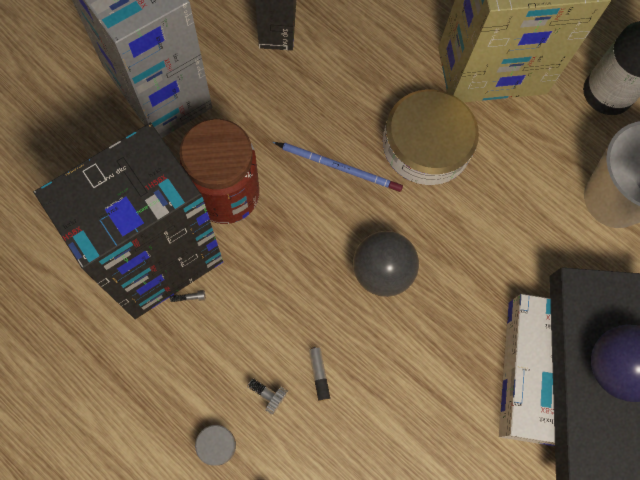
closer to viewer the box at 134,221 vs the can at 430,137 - The box
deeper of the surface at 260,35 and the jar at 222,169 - The surface at 260,35
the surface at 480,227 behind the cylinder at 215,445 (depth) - 0.09 metres
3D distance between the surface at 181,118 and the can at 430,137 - 0.23 metres
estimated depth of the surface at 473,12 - 0.60 metres
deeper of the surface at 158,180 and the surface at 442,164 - The surface at 442,164
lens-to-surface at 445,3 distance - 0.73 metres
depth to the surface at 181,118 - 0.67 metres
